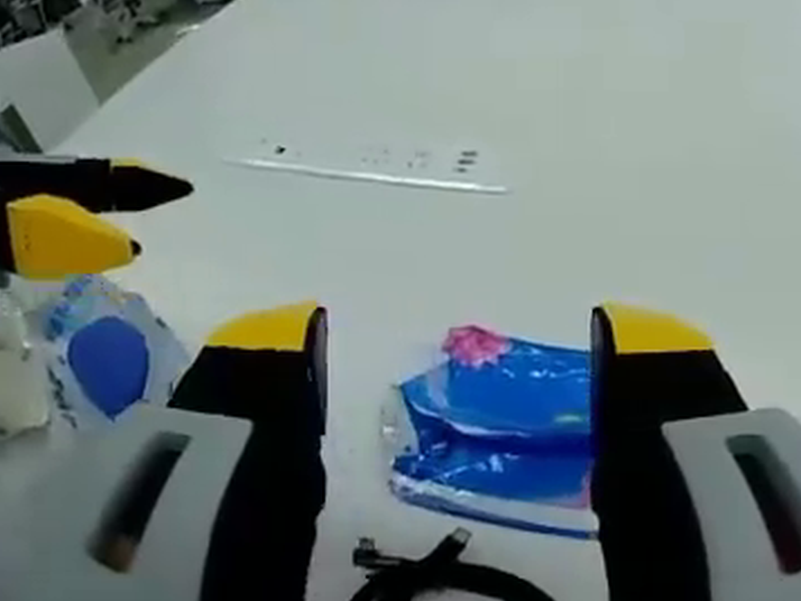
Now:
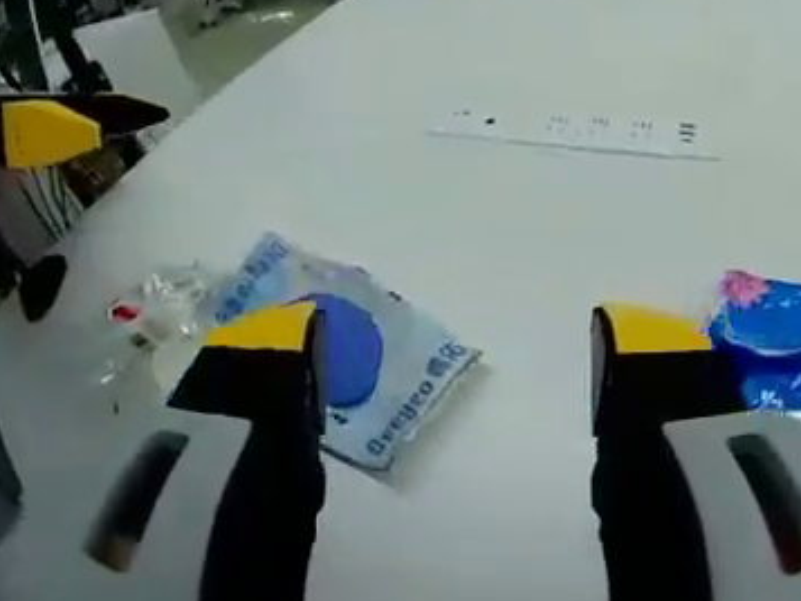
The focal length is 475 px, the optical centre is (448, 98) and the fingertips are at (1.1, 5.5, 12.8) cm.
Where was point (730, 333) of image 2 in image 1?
[439, 401]
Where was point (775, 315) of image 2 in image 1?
[504, 382]
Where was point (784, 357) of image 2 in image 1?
[485, 437]
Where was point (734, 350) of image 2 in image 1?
[431, 420]
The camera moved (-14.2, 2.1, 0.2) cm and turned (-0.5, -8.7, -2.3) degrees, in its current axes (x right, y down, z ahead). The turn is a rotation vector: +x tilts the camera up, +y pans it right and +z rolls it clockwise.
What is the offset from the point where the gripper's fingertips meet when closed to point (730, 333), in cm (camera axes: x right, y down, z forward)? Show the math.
Same point in image 1: (439, 401)
Lens distortion: too large to triangulate
Depth by eye ≈ 20.5 cm
Right of the camera ≈ 15.6 cm
Down from the camera ≈ 13.0 cm
From the fingertips = (right, down, depth) - fingertips = (15.6, 13.0, 20.5) - (1.1, 5.5, 12.8) = (14.5, 7.5, 7.7) cm
If I closed now, would that point be between the fingertips? no
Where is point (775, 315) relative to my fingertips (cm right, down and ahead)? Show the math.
Same point in image 1: (504, 382)
Lens distortion: too large to triangulate
Depth by eye ≈ 21.7 cm
Right of the camera ≈ 20.0 cm
Down from the camera ≈ 13.3 cm
From the fingertips = (right, down, depth) - fingertips = (20.0, 13.3, 21.7) - (1.1, 5.5, 12.8) = (18.9, 7.8, 8.9) cm
If I closed now, would that point be between the fingertips? no
